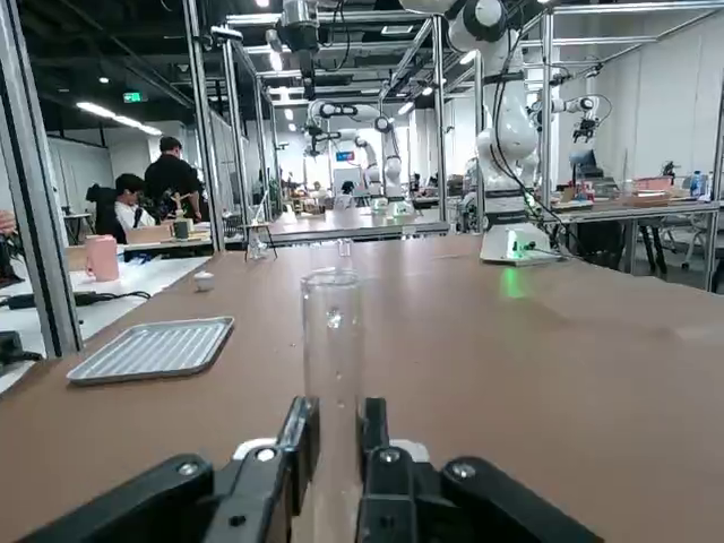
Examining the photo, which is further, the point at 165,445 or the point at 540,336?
the point at 540,336

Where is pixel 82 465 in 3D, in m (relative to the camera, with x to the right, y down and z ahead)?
(-0.272, 0.181, 0.419)

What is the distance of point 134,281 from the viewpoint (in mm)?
1413

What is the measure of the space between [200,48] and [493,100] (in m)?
1.285

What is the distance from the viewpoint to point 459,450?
405mm

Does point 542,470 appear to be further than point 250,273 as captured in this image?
No

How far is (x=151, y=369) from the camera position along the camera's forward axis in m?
0.631

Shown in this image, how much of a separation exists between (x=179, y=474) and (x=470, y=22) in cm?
127.1

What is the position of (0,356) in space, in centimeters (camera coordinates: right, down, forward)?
(-57.6, 12.6, 69.0)

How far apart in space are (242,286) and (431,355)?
2.311ft

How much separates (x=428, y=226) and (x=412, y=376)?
83.39 inches

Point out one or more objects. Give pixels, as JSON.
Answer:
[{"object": "upright clear test tube", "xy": [334, 372]}]

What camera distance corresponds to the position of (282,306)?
957 mm

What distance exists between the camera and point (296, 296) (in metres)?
1.030

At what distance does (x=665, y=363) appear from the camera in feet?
1.809

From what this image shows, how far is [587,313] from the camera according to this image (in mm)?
768

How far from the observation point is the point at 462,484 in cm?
9.7

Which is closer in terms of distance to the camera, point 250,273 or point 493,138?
point 493,138
